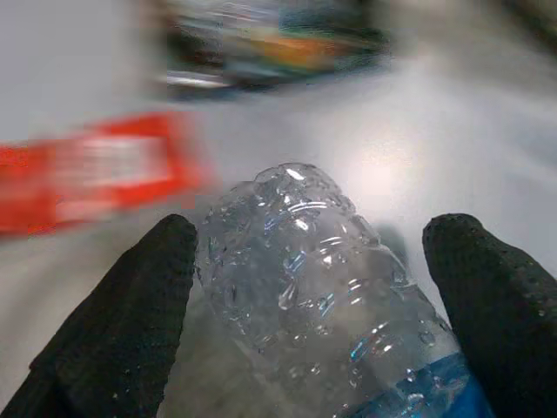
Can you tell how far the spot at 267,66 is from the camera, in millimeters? approximately 162 mm
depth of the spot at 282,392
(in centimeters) approximately 8.5 cm
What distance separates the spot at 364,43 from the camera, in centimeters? approximately 17.5 cm
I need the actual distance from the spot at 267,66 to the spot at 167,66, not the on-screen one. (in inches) approximately 1.8 in
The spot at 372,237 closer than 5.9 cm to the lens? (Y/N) N
